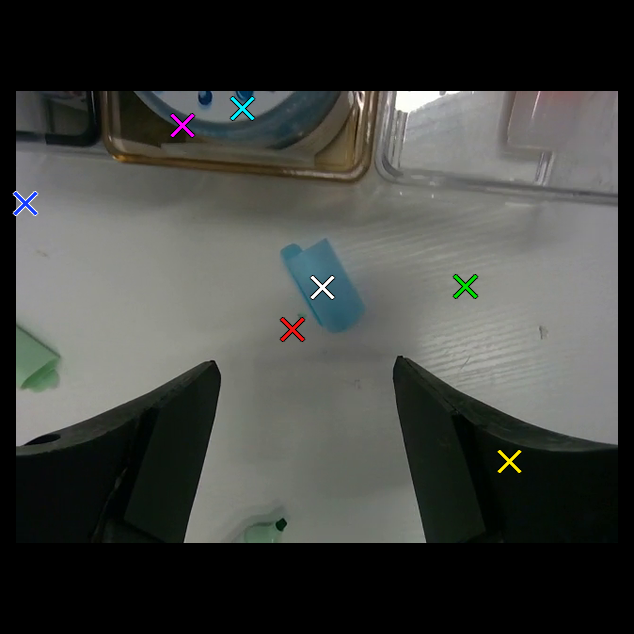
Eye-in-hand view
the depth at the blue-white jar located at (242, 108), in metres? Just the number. 0.093
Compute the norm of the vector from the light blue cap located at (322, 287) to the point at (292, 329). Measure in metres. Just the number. 0.034
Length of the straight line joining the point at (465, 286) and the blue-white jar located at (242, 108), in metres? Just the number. 0.123
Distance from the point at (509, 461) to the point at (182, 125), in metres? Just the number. 0.108
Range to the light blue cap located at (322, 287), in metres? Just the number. 0.162
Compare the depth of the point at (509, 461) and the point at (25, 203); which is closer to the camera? point at (509, 461)
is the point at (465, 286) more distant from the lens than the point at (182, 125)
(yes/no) Yes
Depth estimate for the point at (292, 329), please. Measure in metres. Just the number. 0.186
